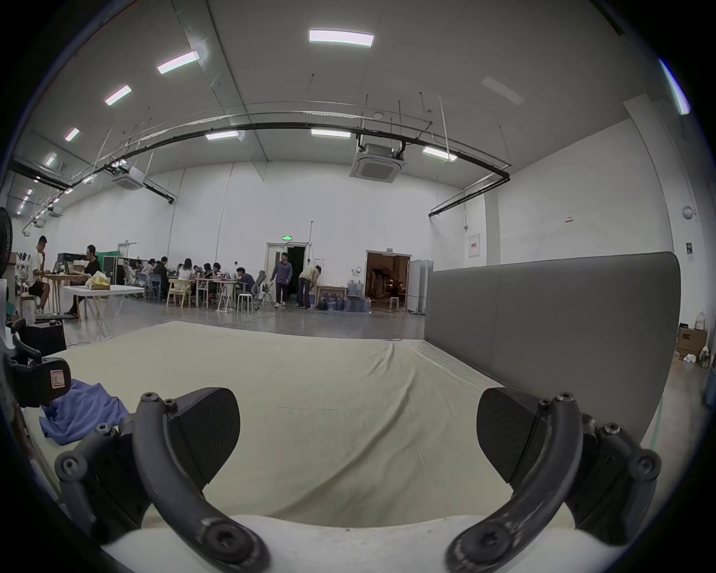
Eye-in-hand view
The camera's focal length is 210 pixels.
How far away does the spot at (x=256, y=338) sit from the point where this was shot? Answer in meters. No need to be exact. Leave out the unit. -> 1.22
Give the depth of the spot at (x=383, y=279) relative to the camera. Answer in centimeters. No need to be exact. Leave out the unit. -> 845
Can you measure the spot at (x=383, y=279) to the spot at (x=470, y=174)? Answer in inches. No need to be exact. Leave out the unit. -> 216
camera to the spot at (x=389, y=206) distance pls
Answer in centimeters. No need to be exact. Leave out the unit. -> 756
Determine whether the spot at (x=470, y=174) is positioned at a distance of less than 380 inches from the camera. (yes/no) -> Yes.
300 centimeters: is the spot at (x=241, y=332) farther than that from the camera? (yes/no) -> No.
